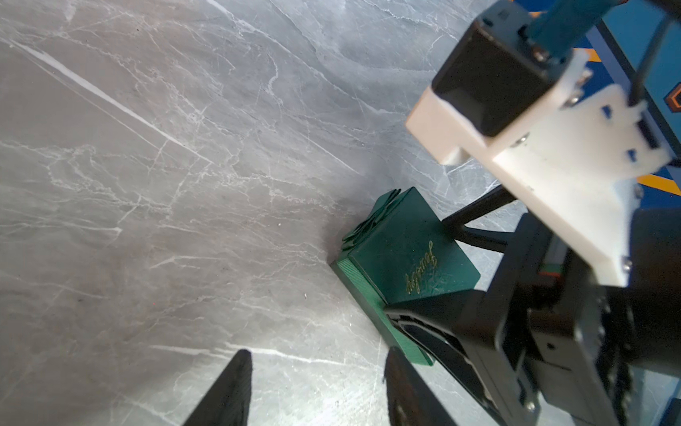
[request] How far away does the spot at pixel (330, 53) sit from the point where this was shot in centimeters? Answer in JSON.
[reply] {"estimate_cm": 27.9}
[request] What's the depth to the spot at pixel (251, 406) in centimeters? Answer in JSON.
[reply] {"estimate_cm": 16.1}
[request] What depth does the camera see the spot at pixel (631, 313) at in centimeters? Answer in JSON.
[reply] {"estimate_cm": 10.2}
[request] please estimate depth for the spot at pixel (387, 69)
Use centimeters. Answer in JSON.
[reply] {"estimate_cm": 31.4}
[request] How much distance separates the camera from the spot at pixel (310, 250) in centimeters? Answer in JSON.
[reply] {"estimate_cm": 20.7}
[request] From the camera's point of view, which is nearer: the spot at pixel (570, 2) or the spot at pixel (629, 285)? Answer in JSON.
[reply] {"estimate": "spot at pixel (570, 2)"}
